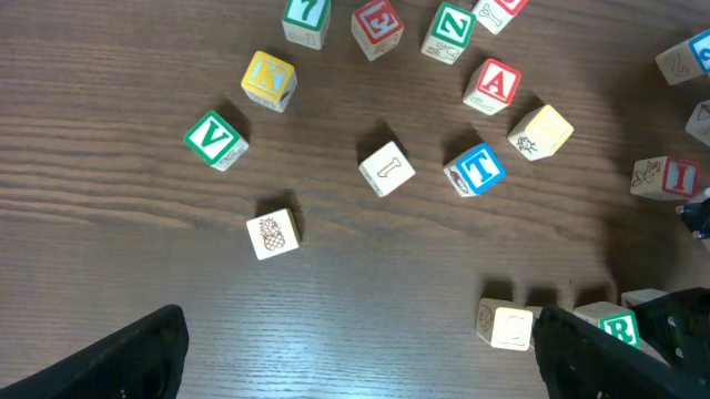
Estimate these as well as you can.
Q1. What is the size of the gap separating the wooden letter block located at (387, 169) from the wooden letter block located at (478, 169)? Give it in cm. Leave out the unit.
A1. 3.0

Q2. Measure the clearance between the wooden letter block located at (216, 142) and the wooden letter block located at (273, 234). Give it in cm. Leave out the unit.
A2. 4.4

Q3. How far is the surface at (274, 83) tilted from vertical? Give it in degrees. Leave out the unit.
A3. 88

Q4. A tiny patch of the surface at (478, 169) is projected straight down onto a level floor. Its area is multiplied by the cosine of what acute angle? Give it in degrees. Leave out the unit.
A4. 1

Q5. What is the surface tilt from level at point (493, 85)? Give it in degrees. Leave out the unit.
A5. 2

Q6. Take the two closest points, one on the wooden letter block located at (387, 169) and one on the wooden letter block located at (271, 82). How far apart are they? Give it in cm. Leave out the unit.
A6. 7.2

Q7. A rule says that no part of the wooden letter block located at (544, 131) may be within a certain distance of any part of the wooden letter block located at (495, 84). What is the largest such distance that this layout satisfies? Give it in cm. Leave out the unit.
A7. 1.7

